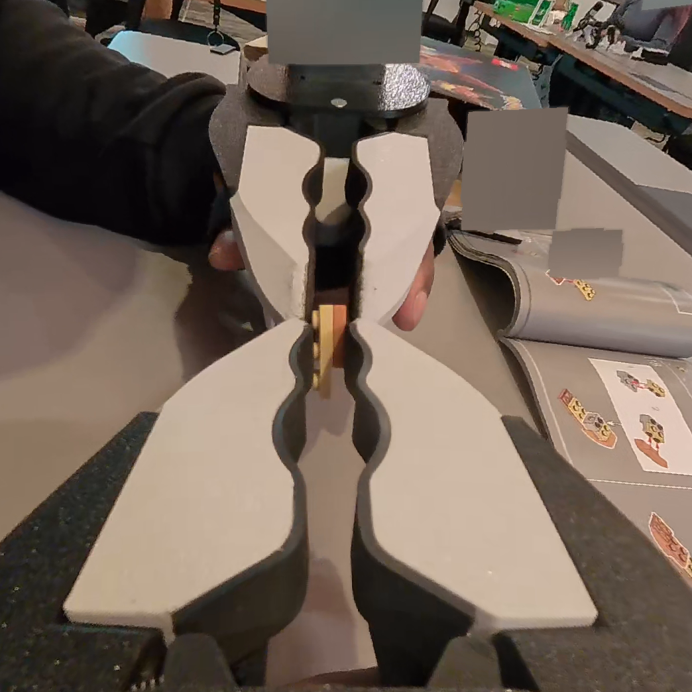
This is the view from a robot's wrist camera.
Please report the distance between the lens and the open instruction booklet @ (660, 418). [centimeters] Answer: I'd estimate 29.2 centimeters.
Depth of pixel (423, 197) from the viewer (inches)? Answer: 7.1 inches.
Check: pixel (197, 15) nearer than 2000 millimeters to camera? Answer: No
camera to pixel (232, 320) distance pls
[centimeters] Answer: It's roughly 28.8 centimeters from the lens.
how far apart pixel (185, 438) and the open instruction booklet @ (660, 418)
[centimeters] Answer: About 28.4 centimeters, straight-line.
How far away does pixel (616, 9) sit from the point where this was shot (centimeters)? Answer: 330.7 centimeters or so.
